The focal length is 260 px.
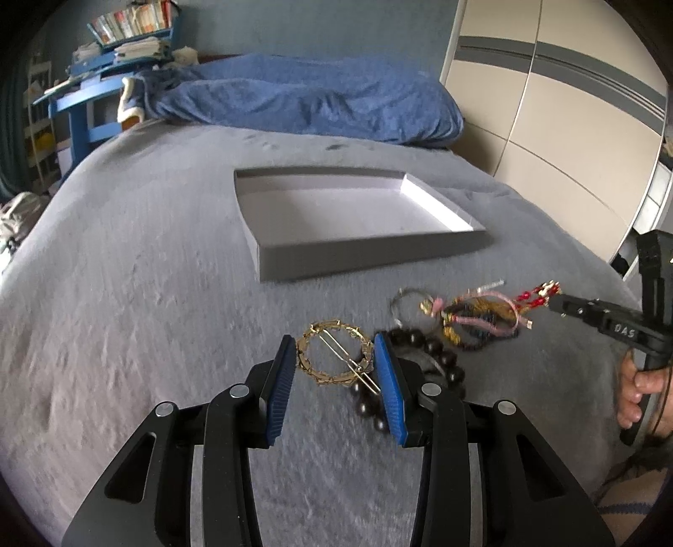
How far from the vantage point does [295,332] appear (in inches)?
7.10

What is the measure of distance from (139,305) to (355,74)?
1162 mm

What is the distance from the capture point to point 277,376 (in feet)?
0.28

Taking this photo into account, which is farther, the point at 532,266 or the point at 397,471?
the point at 532,266

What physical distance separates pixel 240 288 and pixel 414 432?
175 millimetres

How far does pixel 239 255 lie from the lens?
9.13 inches

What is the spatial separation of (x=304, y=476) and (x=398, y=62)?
1.47 meters

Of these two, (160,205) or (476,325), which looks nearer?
(476,325)

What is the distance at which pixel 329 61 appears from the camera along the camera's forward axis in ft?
2.93

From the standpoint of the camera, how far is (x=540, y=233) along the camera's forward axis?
18.48 inches

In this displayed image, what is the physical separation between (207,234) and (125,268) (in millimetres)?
97

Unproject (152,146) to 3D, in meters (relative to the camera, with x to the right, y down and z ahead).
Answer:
(-0.468, -0.335, 0.470)

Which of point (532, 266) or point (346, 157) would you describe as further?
point (346, 157)

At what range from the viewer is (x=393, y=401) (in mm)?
79

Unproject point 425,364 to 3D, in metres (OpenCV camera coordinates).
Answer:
(0.065, 0.062, 0.174)

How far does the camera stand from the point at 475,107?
1.31 metres

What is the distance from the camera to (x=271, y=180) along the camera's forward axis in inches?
13.01

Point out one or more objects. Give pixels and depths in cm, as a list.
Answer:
- round gold hair clip (332, 356): 17.1 cm
- blue duvet (303, 101): 77.1 cm
- shallow white tray (362, 253): 22.5 cm
